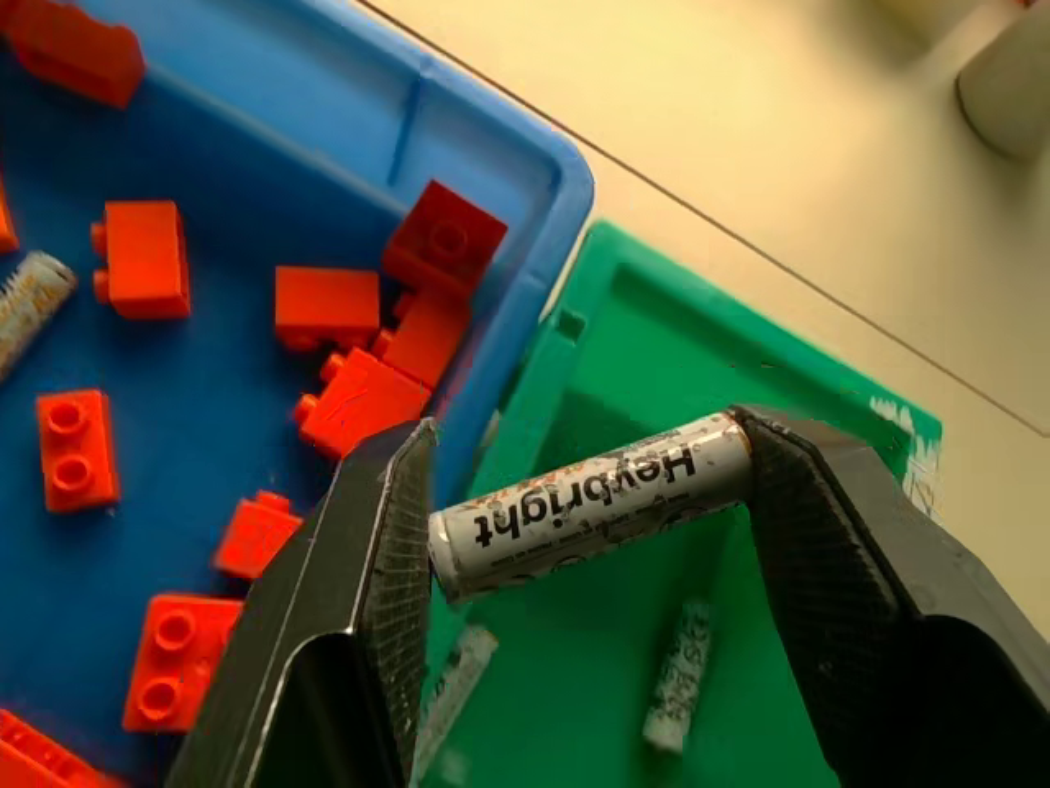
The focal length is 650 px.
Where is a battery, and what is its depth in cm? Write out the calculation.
Location: (537, 526)
Opposite edges: (575, 463), (607, 551)
Span in pixels = sqrt((607 - 575)^2 + (551 - 463)^2) = 94 px
Physical span: about 1.4 cm
Depth = focal length * physical span / span in pixels = 650 * 1.4 / 94 = 9.7 cm
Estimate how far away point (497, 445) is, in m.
0.15
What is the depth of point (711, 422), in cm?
9.8
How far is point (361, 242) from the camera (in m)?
0.21
